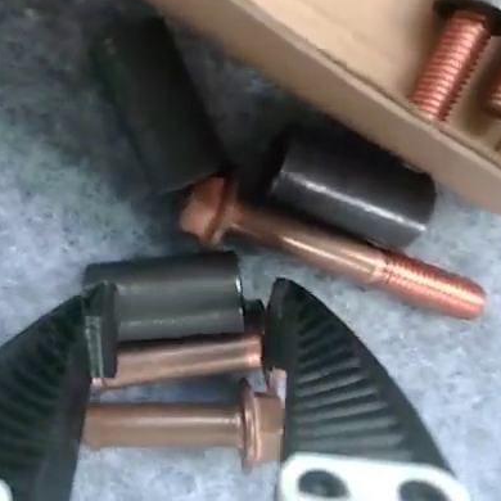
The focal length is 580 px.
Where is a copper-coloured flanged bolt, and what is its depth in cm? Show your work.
Position in the image: (212, 212)
Edge pixels: (188, 200), (472, 318)
Size in pixels = √((472 − 188)² + (318 − 200)²) = 308 px
Physical size ≈ 7.3 cm
Distance from the camera = focal length × physical size / size in pixels = 580 × 7.3 / 308 = 13.7 cm
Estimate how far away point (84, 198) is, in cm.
13.7
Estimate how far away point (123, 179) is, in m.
0.136
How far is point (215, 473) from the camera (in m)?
0.146
